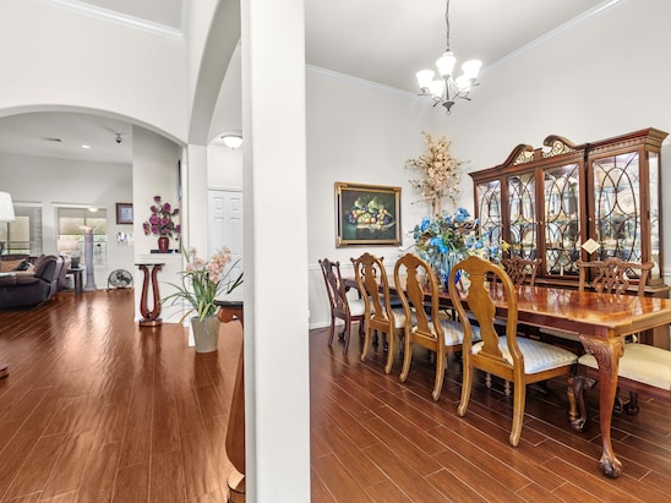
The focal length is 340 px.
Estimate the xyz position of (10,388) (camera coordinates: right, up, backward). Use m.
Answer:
(-2.53, -1.07, -2.76)

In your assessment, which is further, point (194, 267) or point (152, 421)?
point (194, 267)

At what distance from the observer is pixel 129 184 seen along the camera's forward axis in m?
9.23

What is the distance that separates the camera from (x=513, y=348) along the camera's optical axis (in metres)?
1.89

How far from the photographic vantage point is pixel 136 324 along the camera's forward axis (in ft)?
15.9

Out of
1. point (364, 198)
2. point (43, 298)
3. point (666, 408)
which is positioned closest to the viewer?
point (666, 408)

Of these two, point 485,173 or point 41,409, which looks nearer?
point 41,409

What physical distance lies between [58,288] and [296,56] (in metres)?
9.32

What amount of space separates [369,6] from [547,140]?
2.33 m

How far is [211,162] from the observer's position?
5.07 m

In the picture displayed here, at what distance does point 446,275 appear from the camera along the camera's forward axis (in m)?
2.76

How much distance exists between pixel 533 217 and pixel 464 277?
1412 mm

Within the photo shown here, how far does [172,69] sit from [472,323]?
4.13 metres

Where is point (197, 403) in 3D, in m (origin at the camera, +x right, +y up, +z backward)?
(-0.97, -1.08, -2.45)

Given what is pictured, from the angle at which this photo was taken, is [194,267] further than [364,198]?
No

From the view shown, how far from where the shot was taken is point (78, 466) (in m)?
1.76

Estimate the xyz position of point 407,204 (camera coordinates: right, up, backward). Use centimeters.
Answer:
(114, 73, -529)

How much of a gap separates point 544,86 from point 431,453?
4.19 meters

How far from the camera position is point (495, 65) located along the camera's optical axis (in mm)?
4440

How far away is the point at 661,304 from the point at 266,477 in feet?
7.88

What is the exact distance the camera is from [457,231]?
2.70 metres

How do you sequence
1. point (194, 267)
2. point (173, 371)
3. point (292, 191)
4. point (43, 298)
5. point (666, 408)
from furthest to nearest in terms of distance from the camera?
point (43, 298)
point (194, 267)
point (173, 371)
point (666, 408)
point (292, 191)

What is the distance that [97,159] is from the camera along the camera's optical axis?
8772 mm
